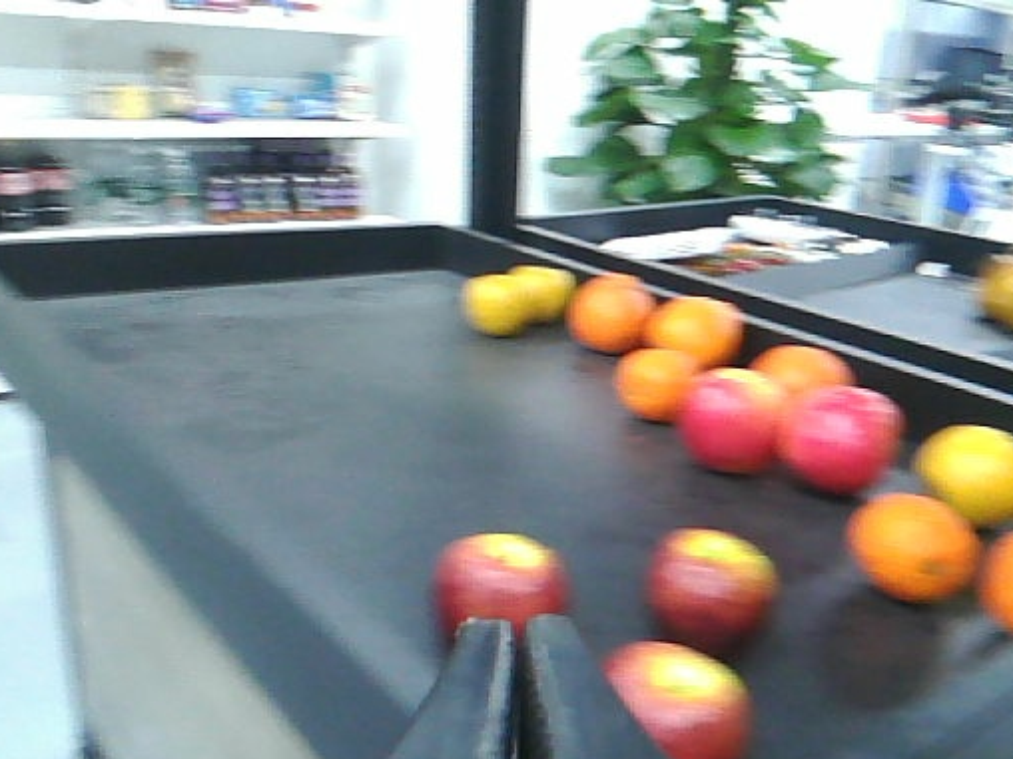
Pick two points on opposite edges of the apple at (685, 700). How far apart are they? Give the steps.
Physical size ≈ 7.3 cm
Endpoints: (629, 644), (742, 756)
Size in pixels = √((742 - 629)² + (756 - 644)²) = 159 px
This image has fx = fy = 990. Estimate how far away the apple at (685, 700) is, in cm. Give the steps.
Distance = focal length × physical size / size in pixels = 990 × 7.3 / 159 = 45.5 cm
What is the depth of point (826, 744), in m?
0.548
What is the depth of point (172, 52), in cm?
307.1
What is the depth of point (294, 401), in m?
0.986
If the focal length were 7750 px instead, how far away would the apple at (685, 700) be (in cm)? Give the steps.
Distance = focal length × physical size / size in pixels = 7750 × 7.3 / 159 = 355.8 cm
